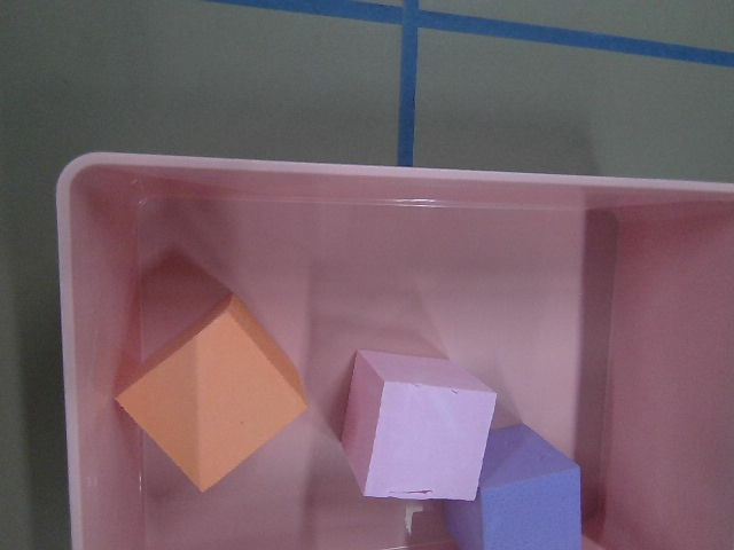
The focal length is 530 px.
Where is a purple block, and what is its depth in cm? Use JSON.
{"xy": [419, 413], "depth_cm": 27.1}
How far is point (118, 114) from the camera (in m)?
0.279
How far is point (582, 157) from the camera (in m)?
0.349
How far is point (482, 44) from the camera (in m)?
0.324
